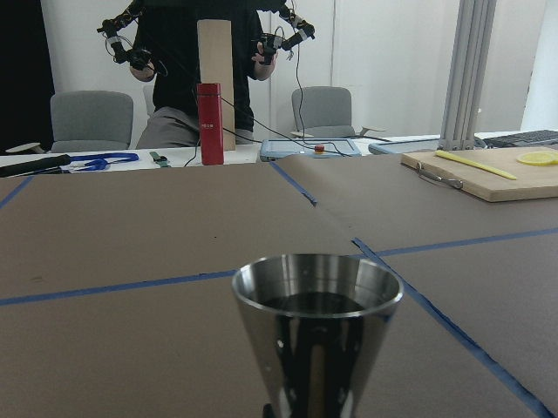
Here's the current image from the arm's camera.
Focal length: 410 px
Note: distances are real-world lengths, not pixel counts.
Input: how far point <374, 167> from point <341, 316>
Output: 619 millimetres
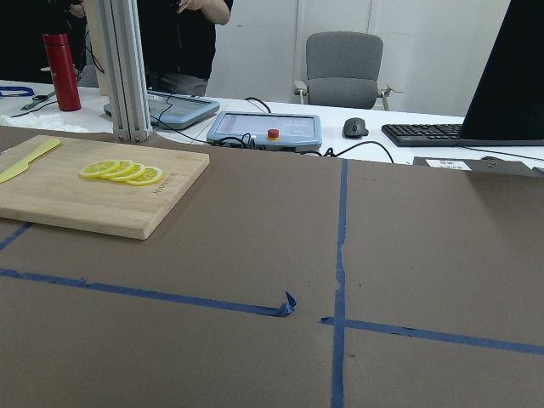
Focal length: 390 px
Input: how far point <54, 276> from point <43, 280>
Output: 11 millimetres
